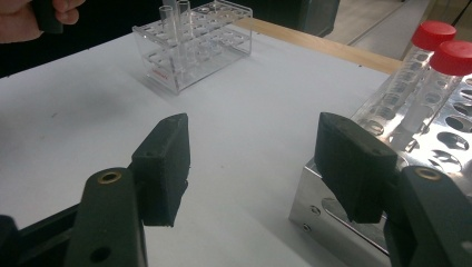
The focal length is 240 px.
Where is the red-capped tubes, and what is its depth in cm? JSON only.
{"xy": [434, 38], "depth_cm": 15.0}
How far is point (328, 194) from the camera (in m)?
0.153
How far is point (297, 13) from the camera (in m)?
1.429
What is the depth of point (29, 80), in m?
0.366
